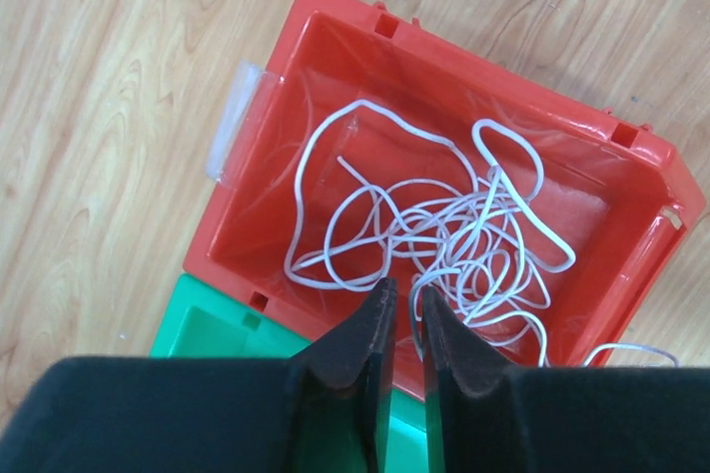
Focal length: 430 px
Which half of the frame is the worse place to drop a tool that must not touch the part of the green rectangular bin at pixel (x=213, y=327), left or right?
[A] left
[B] right
Answer: [A]
Suppose a toy car drives from the red rectangular bin at pixel (x=621, y=203) straight to the photo's right side. Does it have to cross the middle of the photo?
[A] yes
[B] no
Answer: [B]
